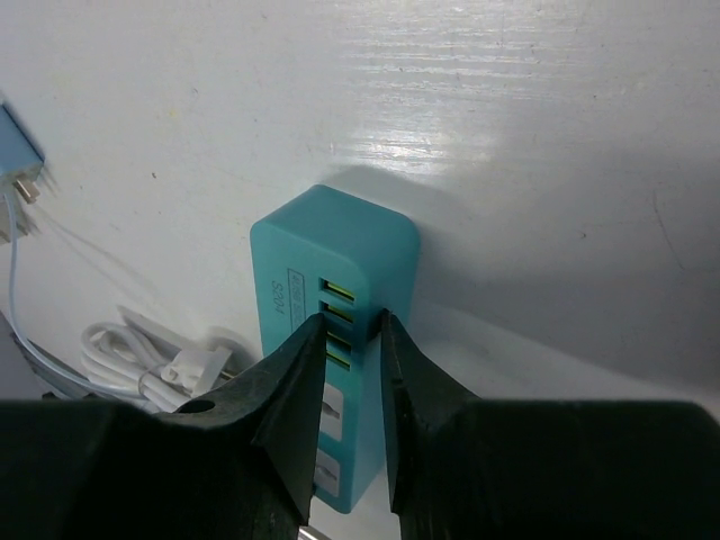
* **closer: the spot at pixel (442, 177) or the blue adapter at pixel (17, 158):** spot at pixel (442, 177)
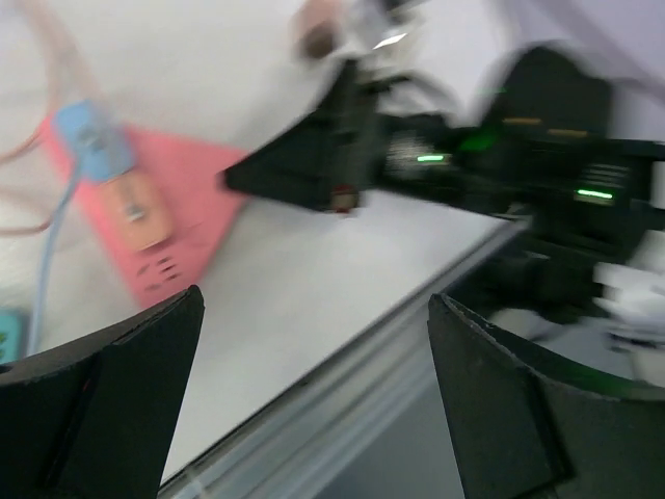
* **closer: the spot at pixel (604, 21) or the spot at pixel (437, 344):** spot at pixel (437, 344)
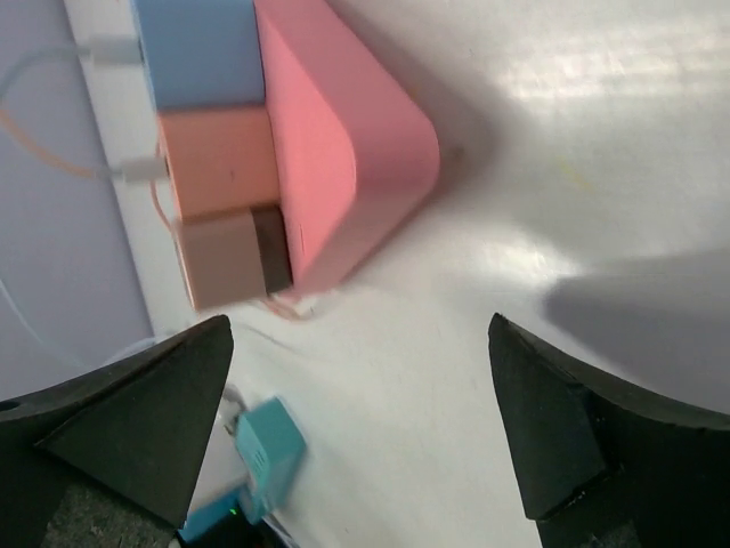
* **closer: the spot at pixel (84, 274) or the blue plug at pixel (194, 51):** blue plug at pixel (194, 51)
